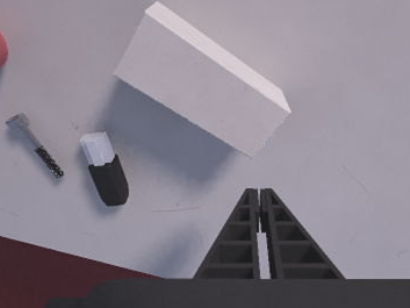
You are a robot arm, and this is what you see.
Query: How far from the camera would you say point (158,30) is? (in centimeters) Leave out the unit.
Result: 12.8
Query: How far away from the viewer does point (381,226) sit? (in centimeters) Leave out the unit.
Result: 20.9
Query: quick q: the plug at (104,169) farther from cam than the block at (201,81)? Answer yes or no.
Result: yes
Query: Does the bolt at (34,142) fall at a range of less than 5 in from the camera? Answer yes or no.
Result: no
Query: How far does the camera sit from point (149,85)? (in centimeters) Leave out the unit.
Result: 13.8
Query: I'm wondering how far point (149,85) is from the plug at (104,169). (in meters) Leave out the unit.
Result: 0.061
